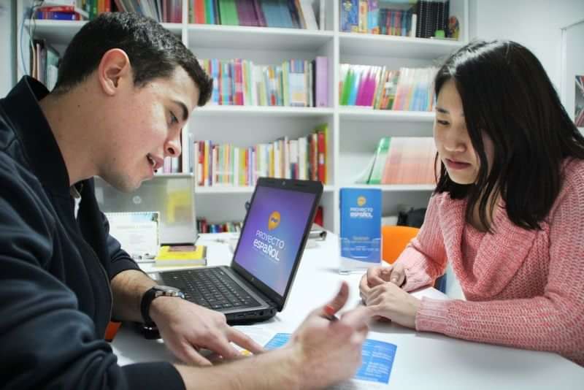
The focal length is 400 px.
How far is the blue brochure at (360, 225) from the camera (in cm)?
131.9
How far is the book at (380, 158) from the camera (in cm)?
270.7
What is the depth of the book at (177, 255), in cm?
150.5
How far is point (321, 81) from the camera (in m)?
2.578
